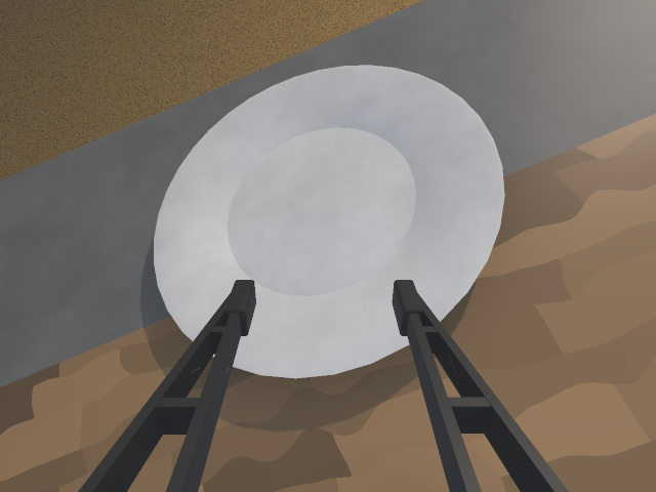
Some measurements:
Check which of the spot at pixel (331, 153) and the spot at pixel (510, 263) is farther from the camera. Format: JSON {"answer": "spot at pixel (331, 153)"}
Depth to the plate located at (330, 215), please. (in inches) Format: JSON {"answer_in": 9.4}
How far into the scene is the spot at pixel (403, 29), counting from the camera, in inches? Format: JSON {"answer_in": 12.0}
